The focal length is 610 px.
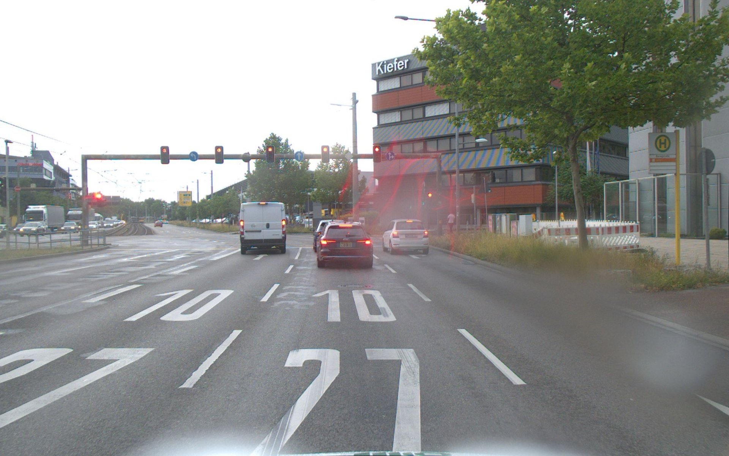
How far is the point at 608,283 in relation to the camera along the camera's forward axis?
13.1 metres

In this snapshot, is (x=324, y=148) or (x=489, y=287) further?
(x=324, y=148)

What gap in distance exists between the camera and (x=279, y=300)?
1154 centimetres

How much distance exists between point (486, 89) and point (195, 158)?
2543cm

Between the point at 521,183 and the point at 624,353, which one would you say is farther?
the point at 521,183

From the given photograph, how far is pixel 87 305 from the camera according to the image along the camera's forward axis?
35.4ft

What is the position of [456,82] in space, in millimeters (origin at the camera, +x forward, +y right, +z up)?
(17627, 2475, 3880)

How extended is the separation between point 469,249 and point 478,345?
55.7 feet

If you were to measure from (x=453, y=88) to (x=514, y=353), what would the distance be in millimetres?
11417

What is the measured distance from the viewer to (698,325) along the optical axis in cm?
904

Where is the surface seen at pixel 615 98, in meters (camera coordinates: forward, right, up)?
(15.38, 6.14, 2.99)

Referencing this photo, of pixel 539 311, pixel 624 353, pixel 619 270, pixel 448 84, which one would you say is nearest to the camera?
pixel 624 353

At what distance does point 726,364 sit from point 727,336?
1.70 metres

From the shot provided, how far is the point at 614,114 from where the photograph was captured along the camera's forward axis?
50.1ft

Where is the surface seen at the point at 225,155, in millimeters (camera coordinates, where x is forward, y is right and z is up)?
(38059, -8998, 4079)

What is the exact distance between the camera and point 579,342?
7.89m

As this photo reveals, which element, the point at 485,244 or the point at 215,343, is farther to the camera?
the point at 485,244

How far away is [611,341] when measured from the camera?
7.92m

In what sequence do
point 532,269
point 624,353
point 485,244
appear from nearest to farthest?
1. point 624,353
2. point 532,269
3. point 485,244

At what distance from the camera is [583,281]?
13.7 meters

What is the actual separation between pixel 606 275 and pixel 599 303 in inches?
102

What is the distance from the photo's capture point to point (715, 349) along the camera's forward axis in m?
7.46

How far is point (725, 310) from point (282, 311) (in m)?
7.28
